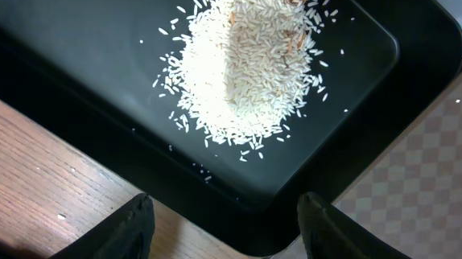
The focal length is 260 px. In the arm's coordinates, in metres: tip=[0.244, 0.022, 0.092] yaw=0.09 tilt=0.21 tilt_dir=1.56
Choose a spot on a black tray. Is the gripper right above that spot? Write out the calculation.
Black tray: at (71, 18)
Going straight down, the gripper lands at: (220, 127)
Offset right in the image ≈ -0.102 m
Offset up in the image ≈ 0.075 m
Image right, in the arm's axes = (cos(yaw), sin(yaw)) = (cos(0.09), sin(0.09)) = (0.996, 0.090)
Image up, in the arm's axes = (-sin(yaw), cos(yaw)) = (-0.090, 0.996)
Move = offset right · image right + offset up · image up = -0.102 · (0.996, 0.090) + 0.075 · (-0.090, 0.996) = (-0.108, 0.066) m
New position = tip + move = (0.244, 0.022) + (-0.108, 0.066) = (0.136, 0.088) m
Distance to move = √((-0.108)² + 0.066²) = 0.127 m
Lined up (within 0.02 m)? 0.127 ≥ 0.02, so no
